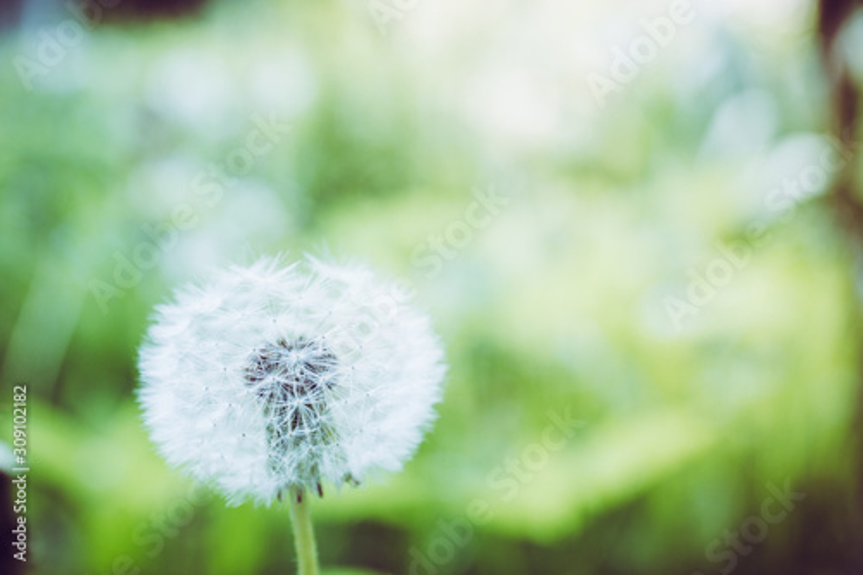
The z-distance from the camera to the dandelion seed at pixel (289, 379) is seventeen centimetres.
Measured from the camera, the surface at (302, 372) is seventeen centimetres away.
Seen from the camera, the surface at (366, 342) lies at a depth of eighteen centimetres.
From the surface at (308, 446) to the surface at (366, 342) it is two centimetres.
